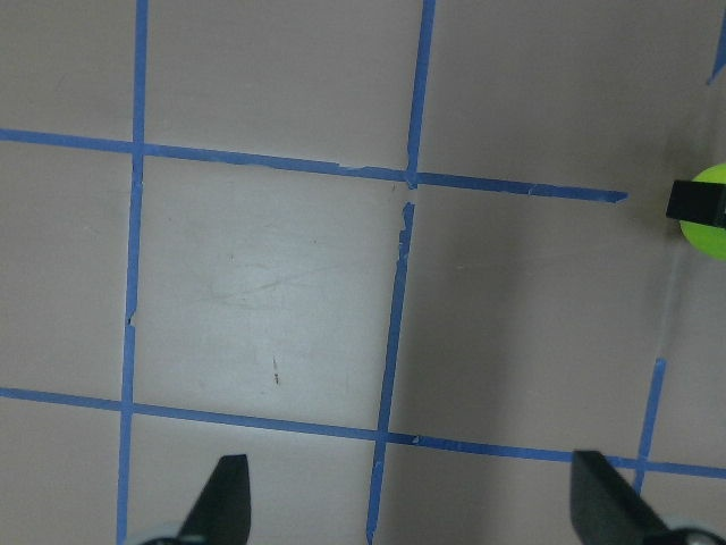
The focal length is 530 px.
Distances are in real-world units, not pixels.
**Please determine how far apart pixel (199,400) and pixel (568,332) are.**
0.343 metres

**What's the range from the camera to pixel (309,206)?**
0.460 metres

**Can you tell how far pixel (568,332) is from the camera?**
0.468 metres

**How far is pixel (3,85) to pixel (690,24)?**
0.579 metres

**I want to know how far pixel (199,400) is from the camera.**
0.491 metres

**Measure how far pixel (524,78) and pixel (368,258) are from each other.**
0.199 metres

